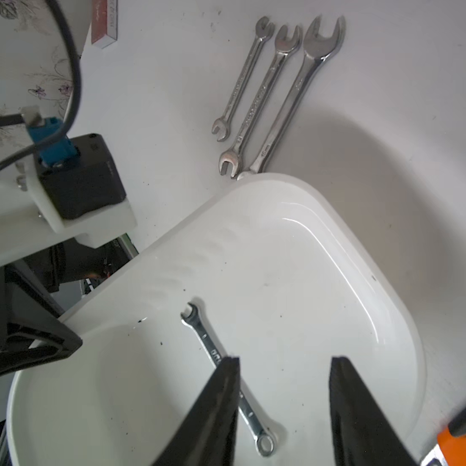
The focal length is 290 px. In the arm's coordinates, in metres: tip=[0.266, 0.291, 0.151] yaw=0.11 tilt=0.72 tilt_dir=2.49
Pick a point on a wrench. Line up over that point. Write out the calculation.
Wrench: at (206, 340)
Going straight down, the gripper lands at: (378, 286)
Gap right in the picture ≈ -0.145 m
Gap up in the picture ≈ -0.058 m
Picture right, in the arm's axes = (cos(yaw), sin(yaw)) = (cos(0.11), sin(0.11)) = (0.994, 0.110)
Picture up, in the arm's axes = (-sin(yaw), cos(yaw)) = (-0.110, 0.994)
Move = gap right × picture right + gap up × picture up = -0.145 × (0.994, 0.110) + (-0.058) × (-0.110, 0.994) = (-0.138, -0.074) m
New position = tip + move = (0.266, 0.291) + (-0.138, -0.074) = (0.128, 0.217) m
Length of the move = √((-0.138)² + (-0.074)²) = 0.157 m
Lined up already (within 0.02 m)? 0.157 ≥ 0.02, so no
